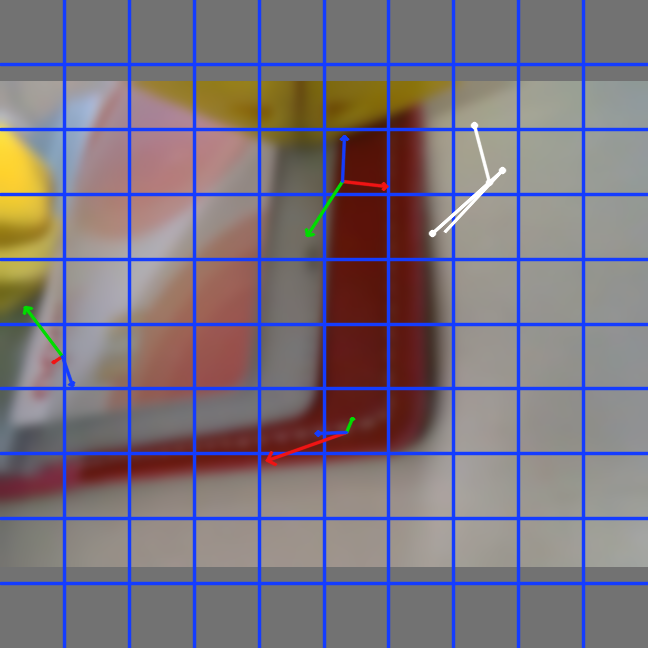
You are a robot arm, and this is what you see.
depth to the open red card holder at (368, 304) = 73 mm
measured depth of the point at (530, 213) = 68 mm
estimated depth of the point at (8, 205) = 101 mm
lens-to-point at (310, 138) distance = 88 mm
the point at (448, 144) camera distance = 80 mm
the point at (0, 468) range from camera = 109 mm
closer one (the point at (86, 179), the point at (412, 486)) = The point at (412, 486)
